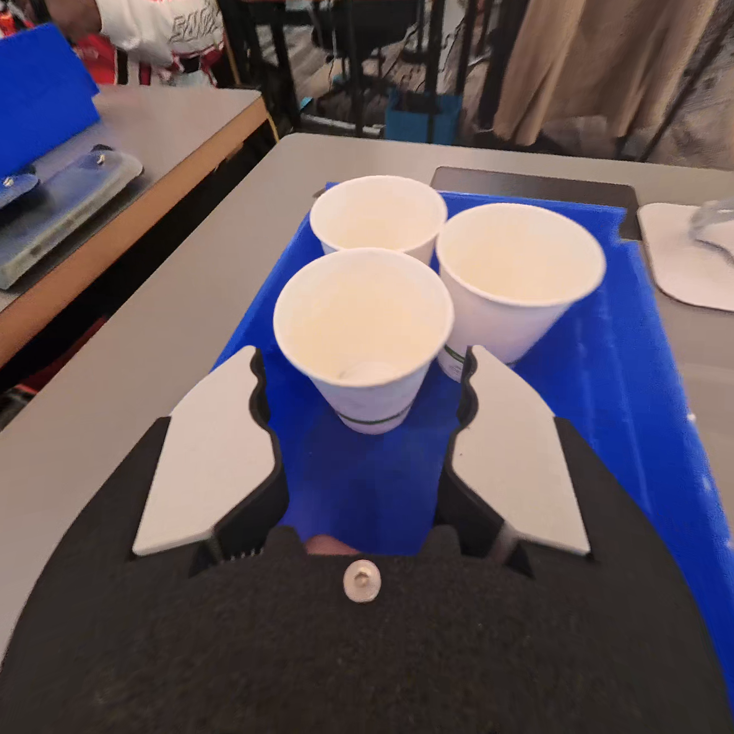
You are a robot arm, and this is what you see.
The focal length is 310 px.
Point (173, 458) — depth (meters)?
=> 0.074 m
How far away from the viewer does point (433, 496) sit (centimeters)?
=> 21.1 cm
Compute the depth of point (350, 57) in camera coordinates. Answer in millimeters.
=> 916 mm
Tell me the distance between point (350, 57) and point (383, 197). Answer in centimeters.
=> 106.5 cm
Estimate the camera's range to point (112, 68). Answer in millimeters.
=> 663 mm
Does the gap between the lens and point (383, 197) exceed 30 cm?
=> no
